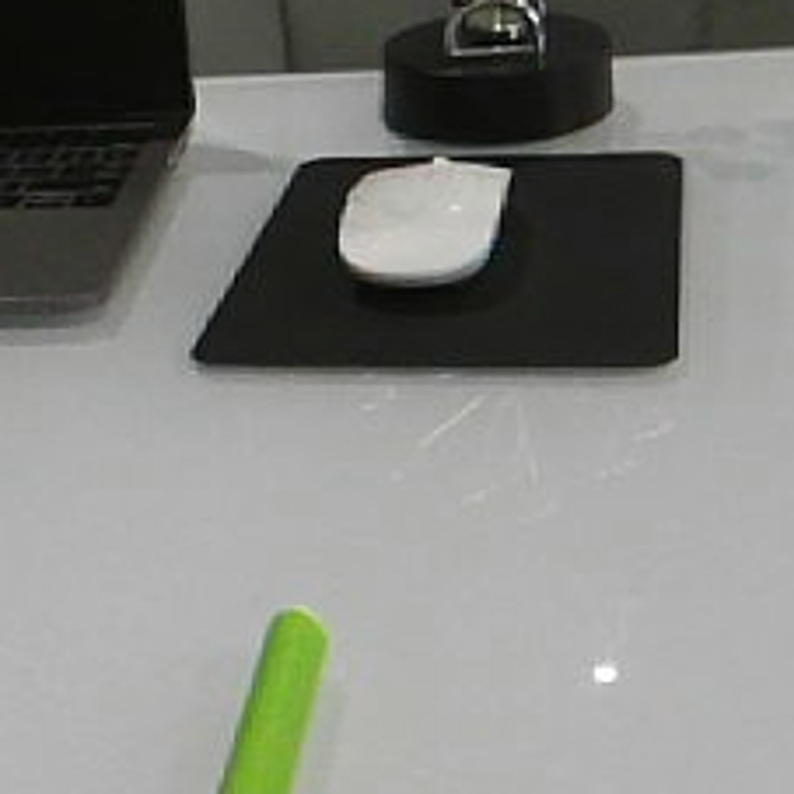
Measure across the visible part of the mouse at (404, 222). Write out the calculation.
Actual span ≈ 5.7 cm
Endpoints: (341, 222), (498, 222)
Span in pixels = 498 - 341 = 157 px
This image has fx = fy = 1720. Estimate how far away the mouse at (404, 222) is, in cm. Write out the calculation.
Distance = focal length · actual span / span in pixels = 1720 · 5.7 / 157 = 62.4 cm
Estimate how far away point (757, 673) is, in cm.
41.3
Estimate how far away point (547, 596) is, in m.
0.45
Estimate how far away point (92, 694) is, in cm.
42.3
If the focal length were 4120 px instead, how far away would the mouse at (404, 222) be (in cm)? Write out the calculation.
Distance = focal length · actual span / span in pixels = 4120 · 5.7 / 157 = 149.6 cm
